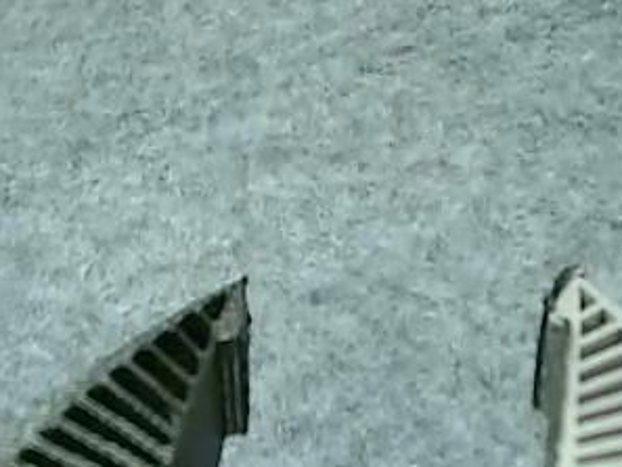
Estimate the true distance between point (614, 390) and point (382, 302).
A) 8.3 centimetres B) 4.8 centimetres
A) 8.3 centimetres

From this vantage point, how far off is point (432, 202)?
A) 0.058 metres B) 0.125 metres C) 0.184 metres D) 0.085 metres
C) 0.184 metres

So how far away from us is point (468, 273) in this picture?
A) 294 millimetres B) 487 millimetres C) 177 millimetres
C) 177 millimetres

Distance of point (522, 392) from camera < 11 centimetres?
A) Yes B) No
B) No

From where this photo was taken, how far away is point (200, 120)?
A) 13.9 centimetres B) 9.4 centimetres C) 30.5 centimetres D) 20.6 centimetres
D) 20.6 centimetres

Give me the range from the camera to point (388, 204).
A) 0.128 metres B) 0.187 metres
B) 0.187 metres

